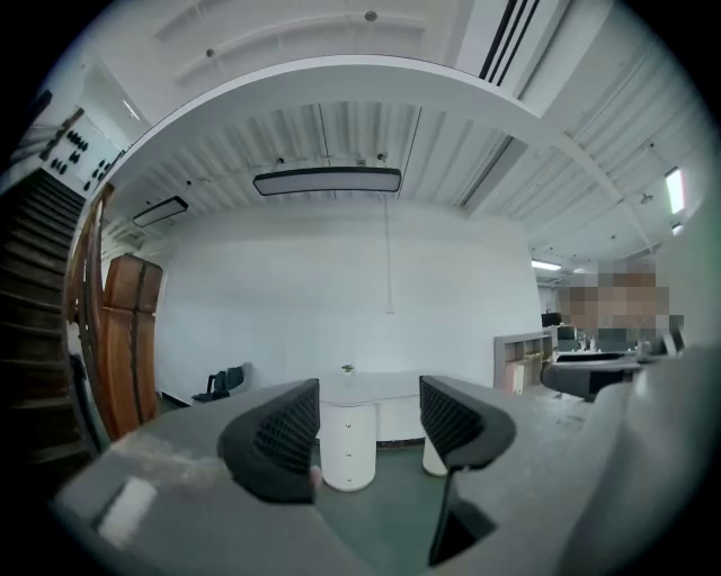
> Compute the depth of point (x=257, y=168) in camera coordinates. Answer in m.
around 1.246 metres
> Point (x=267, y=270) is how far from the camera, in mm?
around 1557 millimetres
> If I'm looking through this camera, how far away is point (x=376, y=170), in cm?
around 105.8 centimetres
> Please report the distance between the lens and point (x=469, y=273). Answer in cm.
around 159.2 centimetres
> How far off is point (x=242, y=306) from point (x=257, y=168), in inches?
around 53.9 inches
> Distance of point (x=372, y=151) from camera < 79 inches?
yep
